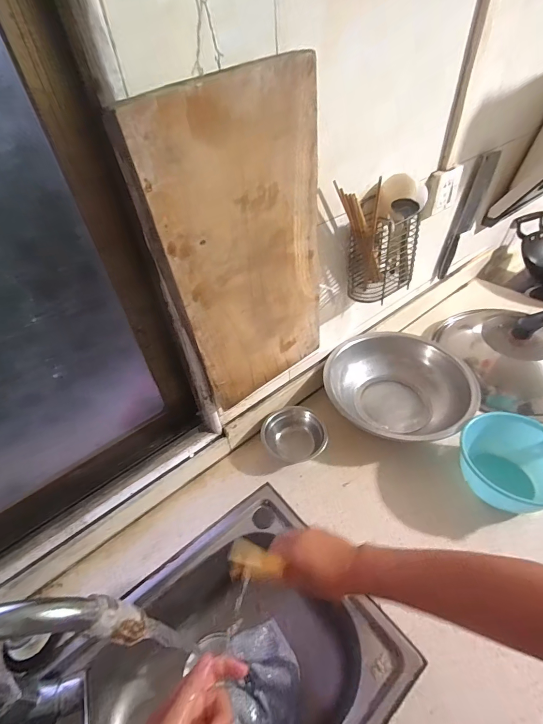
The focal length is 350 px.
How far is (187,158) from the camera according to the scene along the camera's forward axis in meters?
0.366

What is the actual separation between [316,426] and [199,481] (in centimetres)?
26.6

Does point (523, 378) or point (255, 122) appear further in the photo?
point (523, 378)

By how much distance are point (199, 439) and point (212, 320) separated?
308 mm

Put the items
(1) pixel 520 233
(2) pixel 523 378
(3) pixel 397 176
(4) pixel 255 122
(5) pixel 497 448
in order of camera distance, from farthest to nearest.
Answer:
(1) pixel 520 233 > (2) pixel 523 378 > (5) pixel 497 448 > (3) pixel 397 176 > (4) pixel 255 122

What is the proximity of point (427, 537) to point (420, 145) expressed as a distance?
0.727 meters

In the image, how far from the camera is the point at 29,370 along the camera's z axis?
496 mm

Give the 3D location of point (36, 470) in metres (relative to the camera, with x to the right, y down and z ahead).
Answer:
(-0.406, 0.187, 0.607)

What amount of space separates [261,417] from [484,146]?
818 mm

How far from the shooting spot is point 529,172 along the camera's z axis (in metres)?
0.946

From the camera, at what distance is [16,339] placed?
461 millimetres

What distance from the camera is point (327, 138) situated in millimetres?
528

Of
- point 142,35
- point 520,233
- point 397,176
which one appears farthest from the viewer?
point 520,233

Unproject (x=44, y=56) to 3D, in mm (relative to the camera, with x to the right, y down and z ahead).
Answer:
(-218, -293, 337)

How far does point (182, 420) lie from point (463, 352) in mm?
733

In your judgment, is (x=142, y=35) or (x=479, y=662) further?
(x=479, y=662)

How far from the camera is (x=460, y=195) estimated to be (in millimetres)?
878

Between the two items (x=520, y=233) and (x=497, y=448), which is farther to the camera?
(x=520, y=233)

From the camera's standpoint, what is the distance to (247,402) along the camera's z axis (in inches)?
29.28

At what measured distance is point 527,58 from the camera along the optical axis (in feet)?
2.455

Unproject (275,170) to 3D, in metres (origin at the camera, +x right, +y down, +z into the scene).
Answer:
(0.005, -0.242, 0.442)

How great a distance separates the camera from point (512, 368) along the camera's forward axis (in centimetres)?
86.0

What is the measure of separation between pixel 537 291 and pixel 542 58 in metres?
0.696
